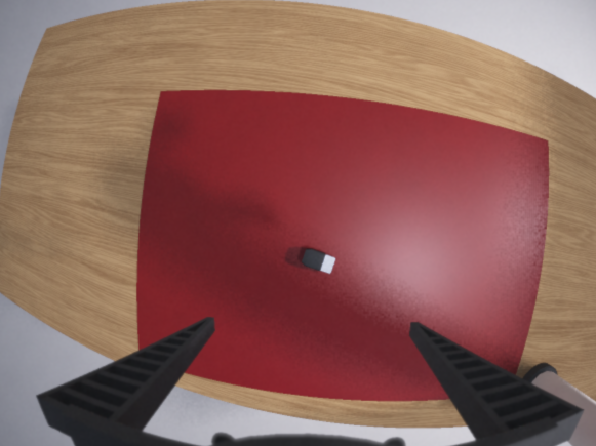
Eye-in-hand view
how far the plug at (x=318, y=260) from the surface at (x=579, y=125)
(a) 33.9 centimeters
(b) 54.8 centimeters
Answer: (b) 54.8 centimeters
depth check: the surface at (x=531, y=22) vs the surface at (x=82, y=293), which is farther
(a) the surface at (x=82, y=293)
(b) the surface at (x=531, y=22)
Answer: (b) the surface at (x=531, y=22)
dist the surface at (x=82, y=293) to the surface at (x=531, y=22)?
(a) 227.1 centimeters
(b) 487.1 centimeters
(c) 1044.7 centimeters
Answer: (a) 227.1 centimeters
